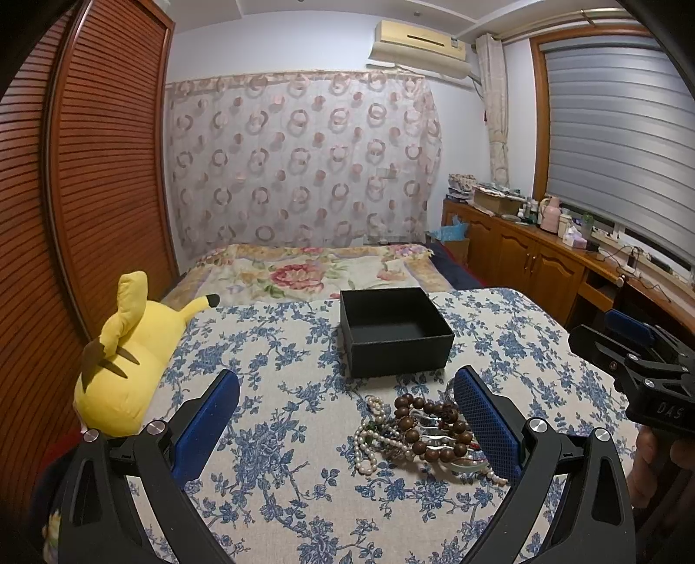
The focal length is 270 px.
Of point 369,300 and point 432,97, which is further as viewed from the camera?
point 432,97

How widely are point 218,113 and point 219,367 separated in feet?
7.06

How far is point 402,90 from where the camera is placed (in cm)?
173.0

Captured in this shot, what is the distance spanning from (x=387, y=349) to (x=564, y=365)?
30.6 centimetres

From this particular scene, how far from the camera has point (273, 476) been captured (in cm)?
20.0

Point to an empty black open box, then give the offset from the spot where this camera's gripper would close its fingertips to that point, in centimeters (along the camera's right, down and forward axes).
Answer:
[393, 332], offset (7.1, 2.2, 27.2)

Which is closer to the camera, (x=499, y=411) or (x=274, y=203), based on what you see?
(x=499, y=411)

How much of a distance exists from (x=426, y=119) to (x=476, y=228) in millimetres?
1046

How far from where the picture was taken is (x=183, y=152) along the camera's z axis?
1.64m

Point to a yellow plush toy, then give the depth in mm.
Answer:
(126, 356), 428 mm

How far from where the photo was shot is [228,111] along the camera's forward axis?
1585mm

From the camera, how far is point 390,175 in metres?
2.07

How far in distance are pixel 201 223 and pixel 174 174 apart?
50.9cm

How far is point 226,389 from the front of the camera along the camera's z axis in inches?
3.73

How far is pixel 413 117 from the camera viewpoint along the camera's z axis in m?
1.85

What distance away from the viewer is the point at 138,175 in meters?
0.78

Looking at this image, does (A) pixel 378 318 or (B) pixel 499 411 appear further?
(A) pixel 378 318

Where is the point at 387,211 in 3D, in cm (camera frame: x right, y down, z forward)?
(34.5, -72.9, 221.3)

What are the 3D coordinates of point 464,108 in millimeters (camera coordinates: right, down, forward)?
(1091, -1743, 1858)
